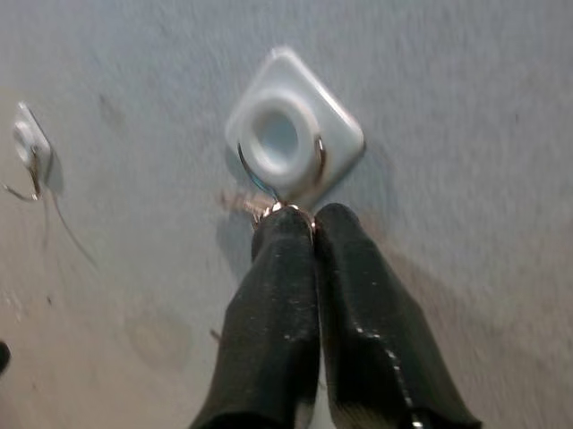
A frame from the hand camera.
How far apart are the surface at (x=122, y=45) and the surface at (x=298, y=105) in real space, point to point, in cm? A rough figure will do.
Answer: It's about 10 cm.
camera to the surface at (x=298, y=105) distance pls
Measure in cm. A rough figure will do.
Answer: 11 cm or so.
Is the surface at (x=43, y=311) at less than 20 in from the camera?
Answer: Yes.
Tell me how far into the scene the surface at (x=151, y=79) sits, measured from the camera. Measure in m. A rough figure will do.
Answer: Its depth is about 0.16 m.
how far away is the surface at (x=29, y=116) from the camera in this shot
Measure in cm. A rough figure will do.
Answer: The camera is 23 cm from the surface at (x=29, y=116).
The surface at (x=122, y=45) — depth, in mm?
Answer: The surface at (x=122, y=45) sits about 163 mm away.
